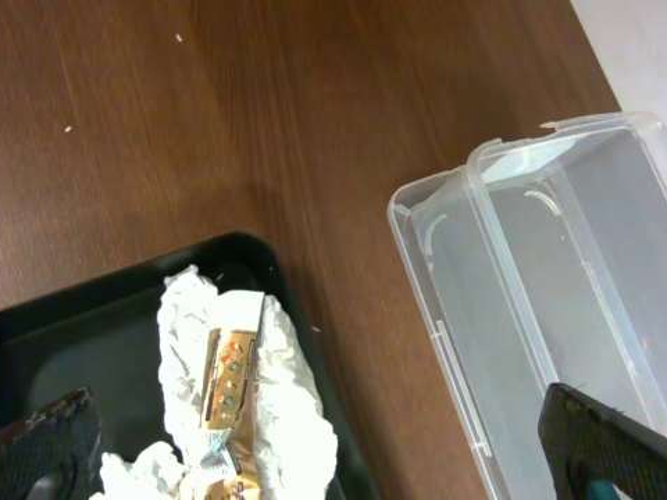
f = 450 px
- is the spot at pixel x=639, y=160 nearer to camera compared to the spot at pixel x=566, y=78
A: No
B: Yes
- B: Yes
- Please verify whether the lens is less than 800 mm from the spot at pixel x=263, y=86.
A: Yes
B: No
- A: Yes
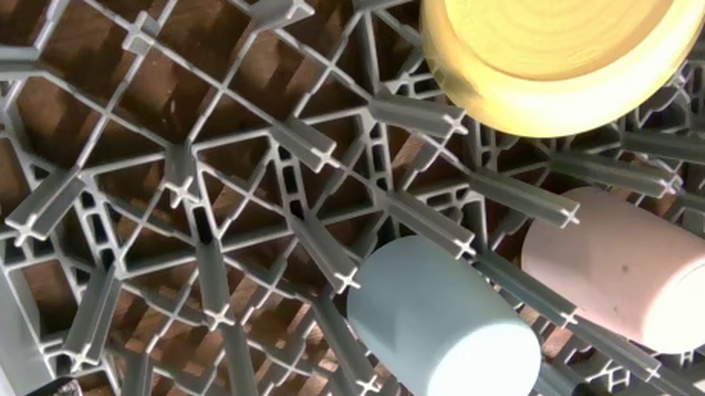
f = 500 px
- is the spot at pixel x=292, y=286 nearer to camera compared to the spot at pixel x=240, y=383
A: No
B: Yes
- A: No
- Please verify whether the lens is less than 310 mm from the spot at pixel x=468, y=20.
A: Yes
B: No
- A: Yes
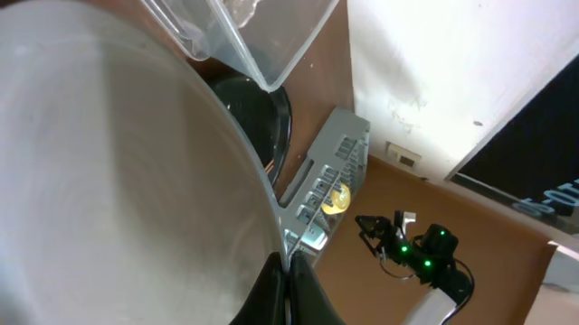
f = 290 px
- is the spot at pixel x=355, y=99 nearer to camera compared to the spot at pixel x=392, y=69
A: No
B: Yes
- A: No
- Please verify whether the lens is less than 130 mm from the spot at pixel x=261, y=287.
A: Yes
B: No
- A: Yes
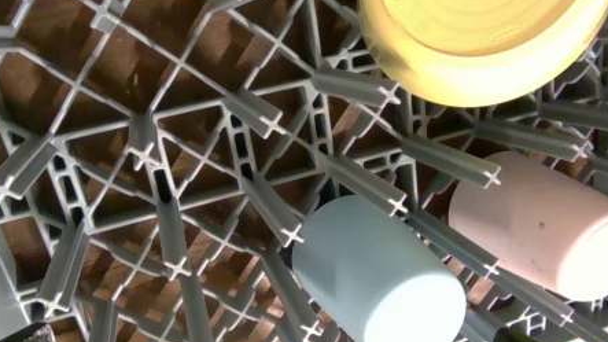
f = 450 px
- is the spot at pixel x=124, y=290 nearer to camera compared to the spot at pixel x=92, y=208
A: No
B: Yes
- A: No
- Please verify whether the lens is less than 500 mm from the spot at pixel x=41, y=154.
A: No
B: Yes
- B: Yes
